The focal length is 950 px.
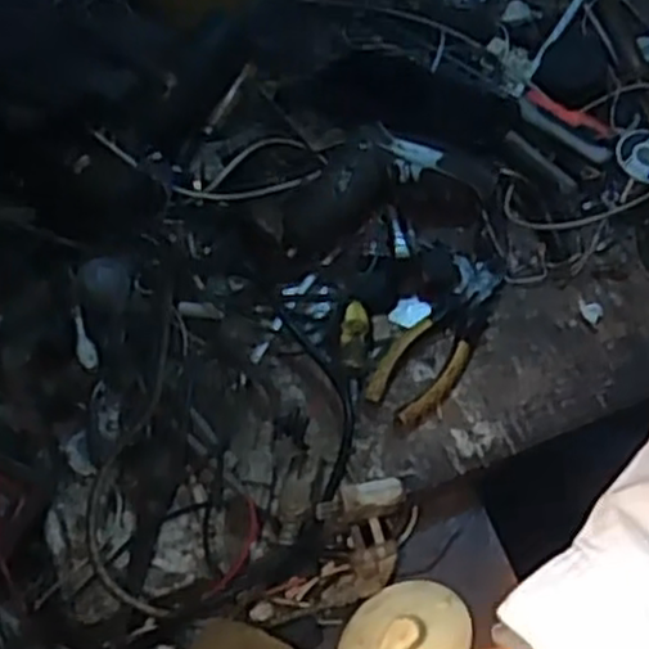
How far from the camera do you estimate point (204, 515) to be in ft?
2.181

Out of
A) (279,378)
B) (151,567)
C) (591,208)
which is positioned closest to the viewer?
(151,567)

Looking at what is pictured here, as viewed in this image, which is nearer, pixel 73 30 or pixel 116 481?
pixel 116 481

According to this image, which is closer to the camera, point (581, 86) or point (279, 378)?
point (279, 378)

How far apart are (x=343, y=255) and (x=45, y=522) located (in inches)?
12.10

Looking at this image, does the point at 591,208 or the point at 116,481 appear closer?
the point at 116,481

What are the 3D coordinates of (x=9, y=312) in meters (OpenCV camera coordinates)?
(-0.249, -0.009, 0.797)

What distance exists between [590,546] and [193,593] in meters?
0.316

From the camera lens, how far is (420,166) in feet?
2.561

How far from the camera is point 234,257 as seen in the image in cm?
79.0

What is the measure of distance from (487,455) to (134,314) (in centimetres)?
29.5

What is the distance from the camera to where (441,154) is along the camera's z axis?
0.780 meters

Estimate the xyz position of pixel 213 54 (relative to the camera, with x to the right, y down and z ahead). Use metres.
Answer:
(-0.098, -0.243, 0.882)

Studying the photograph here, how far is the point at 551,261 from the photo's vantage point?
2.540ft

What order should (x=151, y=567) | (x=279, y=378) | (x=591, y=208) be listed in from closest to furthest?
(x=151, y=567) → (x=279, y=378) → (x=591, y=208)

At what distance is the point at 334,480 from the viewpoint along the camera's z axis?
2.228ft

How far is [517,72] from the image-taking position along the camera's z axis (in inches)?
35.05

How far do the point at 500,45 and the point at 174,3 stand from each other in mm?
311

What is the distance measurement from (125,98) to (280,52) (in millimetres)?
191

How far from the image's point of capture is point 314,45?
95.3 centimetres

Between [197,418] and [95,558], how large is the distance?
4.58 inches

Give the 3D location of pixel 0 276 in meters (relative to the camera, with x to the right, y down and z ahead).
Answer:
(-0.251, -0.037, 0.782)

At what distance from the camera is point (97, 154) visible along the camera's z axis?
0.785 metres
